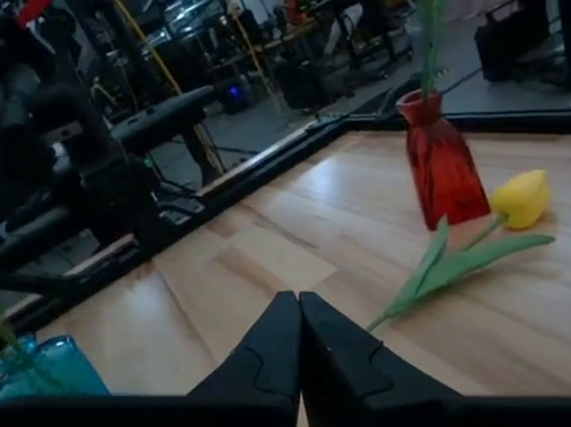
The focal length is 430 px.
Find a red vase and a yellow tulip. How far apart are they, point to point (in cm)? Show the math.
Red vase: pixel (445, 175), depth ≈ 34.7 cm
Yellow tulip: pixel (520, 199), depth ≈ 30.9 cm
Offset across the image ≈ 4.6 cm
Depth offset = 34.7 - 30.9 = 3.8 cm
Total distance = sqrt(offset across the image^2 + depth offset^2) = sqrt(4.6^2 + 3.8^2) = 6.0 cm
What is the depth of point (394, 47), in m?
4.65
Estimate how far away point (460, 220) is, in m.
0.36
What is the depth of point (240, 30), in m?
4.88
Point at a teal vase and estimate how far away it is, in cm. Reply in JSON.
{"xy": [44, 369], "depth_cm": 30.3}
